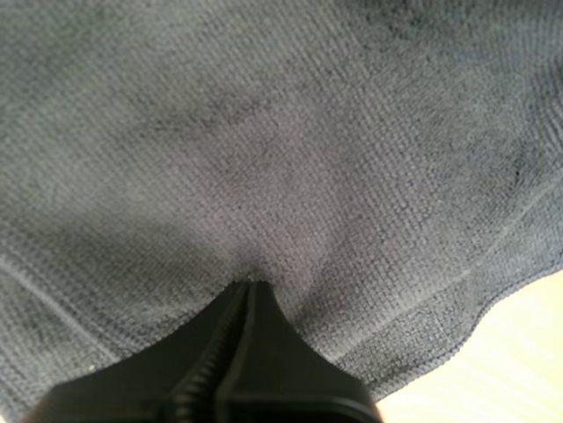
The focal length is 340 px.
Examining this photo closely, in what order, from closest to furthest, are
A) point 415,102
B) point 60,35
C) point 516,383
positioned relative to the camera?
1. point 60,35
2. point 415,102
3. point 516,383

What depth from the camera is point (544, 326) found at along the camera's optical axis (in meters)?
0.159

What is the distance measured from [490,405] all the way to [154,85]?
19.5 cm

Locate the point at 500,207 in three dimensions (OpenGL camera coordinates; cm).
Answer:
(7.9, 0.1, -12.5)

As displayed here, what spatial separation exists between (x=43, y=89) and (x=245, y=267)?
7.3 centimetres

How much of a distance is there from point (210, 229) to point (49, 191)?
1.73 inches

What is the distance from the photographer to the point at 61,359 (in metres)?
0.100

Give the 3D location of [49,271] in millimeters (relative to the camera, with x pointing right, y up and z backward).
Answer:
(-66, -17, -94)

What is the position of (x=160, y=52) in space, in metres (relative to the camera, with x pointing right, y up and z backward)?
(-0.033, 0.041, -0.089)

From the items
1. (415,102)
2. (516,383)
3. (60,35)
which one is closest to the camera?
(60,35)

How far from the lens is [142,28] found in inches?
3.40

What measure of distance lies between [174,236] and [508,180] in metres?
0.119

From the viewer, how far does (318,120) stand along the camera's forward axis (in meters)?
0.105

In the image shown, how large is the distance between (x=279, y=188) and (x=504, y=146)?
0.276 feet

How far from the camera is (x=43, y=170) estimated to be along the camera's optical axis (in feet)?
0.294

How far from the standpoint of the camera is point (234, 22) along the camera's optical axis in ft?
0.299

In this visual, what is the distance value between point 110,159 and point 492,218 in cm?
12.9

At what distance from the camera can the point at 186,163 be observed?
0.100 m

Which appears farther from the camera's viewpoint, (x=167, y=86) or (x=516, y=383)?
(x=516, y=383)

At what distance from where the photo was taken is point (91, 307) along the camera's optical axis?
0.100 meters

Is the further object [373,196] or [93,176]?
[373,196]

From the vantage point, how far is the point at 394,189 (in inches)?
4.50

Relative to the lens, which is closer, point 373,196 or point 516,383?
point 373,196
